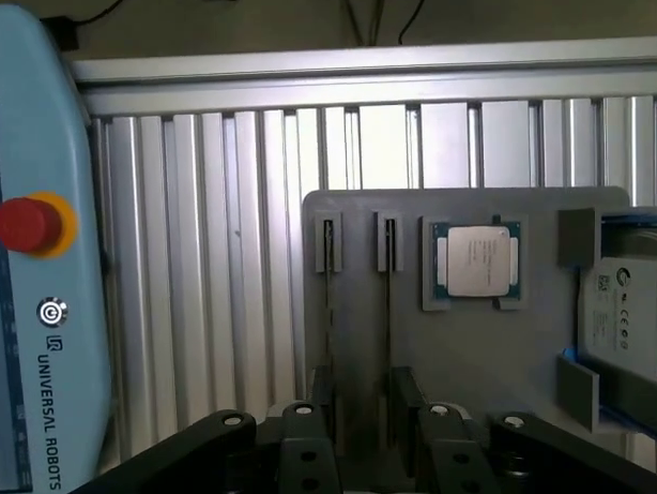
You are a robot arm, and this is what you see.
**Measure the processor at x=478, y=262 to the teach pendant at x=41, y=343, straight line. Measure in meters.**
0.259 meters.

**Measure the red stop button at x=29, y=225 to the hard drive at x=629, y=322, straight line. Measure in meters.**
0.316 meters.

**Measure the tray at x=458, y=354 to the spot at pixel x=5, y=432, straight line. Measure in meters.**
0.277 meters.

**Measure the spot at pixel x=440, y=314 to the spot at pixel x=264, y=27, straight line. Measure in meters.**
1.085 meters.

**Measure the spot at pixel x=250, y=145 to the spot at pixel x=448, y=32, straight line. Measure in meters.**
0.997 meters.

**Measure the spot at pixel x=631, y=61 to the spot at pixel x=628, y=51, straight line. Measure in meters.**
0.007 meters.

